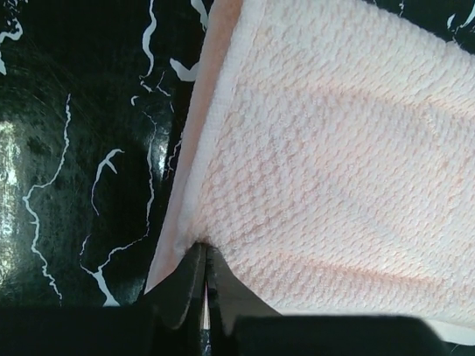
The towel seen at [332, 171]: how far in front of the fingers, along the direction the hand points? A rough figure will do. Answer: Approximately 0.03 m.
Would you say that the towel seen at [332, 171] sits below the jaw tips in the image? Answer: No.
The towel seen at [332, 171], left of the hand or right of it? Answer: Right.
